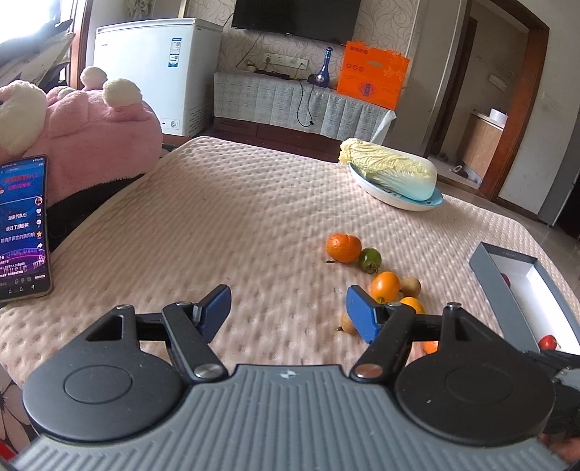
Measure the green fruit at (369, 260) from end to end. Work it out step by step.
True size ≈ 2.9 cm
Endpoints: (366, 272), (373, 248)
Size in the image = √((373 − 366)² + (272 − 248)²) = 25 px
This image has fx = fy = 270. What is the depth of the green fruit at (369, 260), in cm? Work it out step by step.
Depth = focal length × true size / size in the image = 270 × 2.9 / 25 = 31.3 cm
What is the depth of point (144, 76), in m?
1.35
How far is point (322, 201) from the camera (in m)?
0.42
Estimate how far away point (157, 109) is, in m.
1.49
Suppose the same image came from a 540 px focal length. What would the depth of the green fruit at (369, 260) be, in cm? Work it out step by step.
Depth = focal length × true size / size in the image = 540 × 2.9 / 25 = 62.6 cm
